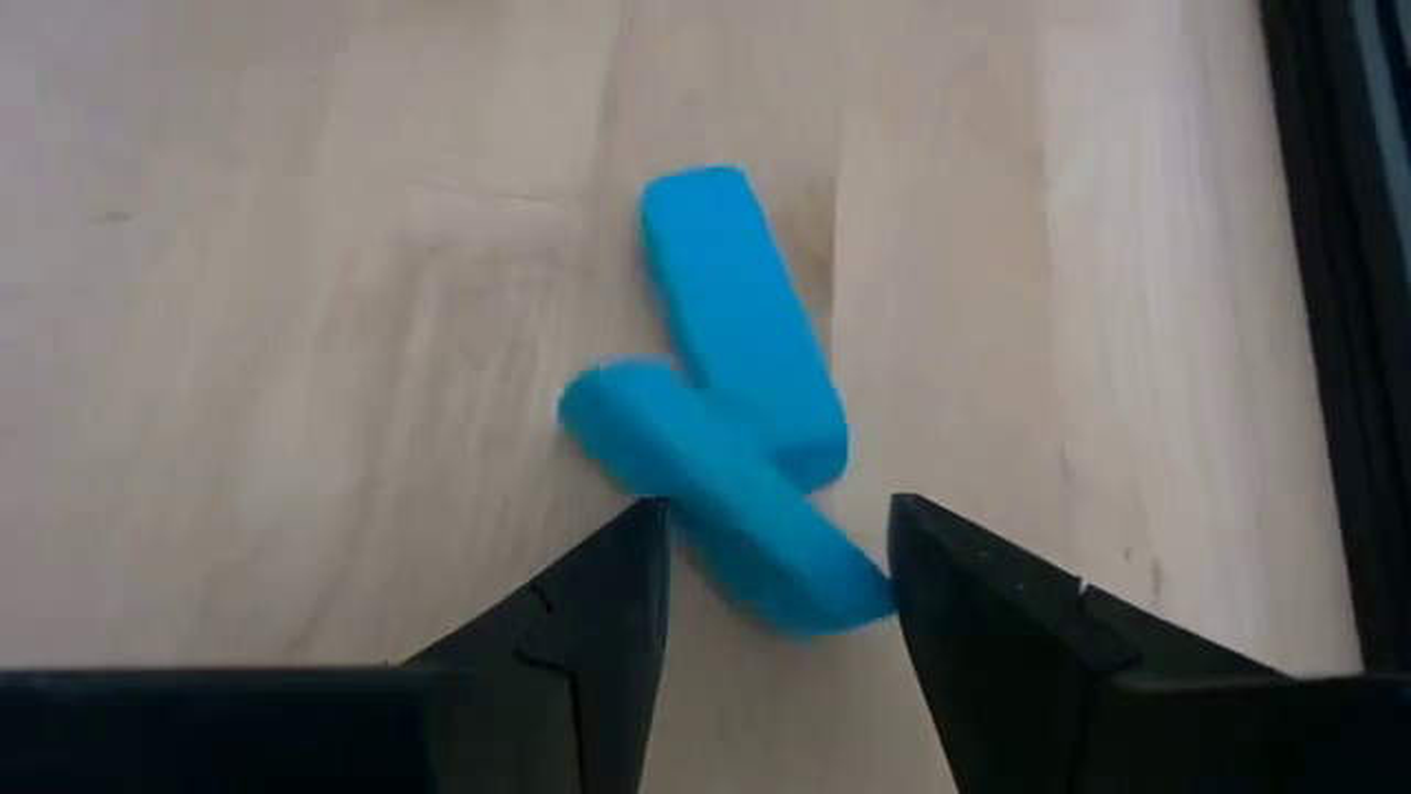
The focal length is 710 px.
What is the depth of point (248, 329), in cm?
10.8
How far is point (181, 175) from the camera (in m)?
0.112
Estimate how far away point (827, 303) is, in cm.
12.9
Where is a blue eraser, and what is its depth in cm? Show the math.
Pixel: (737, 318)
Endpoints: (676, 174), (808, 491)
Size in the image = √((808 - 676)² + (491 - 174)²) = 343 px
Real size ≈ 5.6 cm
Distance = focal length · real size / size in the image = 710 · 5.6 / 343 = 11.6 cm
